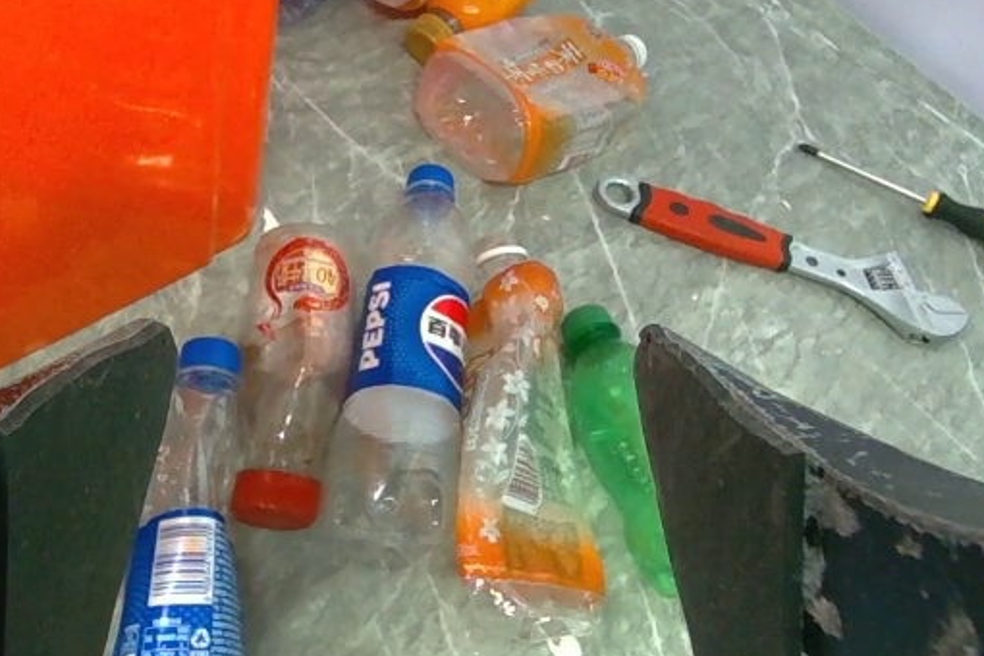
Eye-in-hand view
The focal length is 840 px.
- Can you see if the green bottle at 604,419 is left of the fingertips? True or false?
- False
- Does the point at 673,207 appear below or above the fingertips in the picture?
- Above
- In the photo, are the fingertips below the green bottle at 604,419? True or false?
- False
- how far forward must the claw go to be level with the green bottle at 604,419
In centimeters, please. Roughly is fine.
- About 12 centimeters
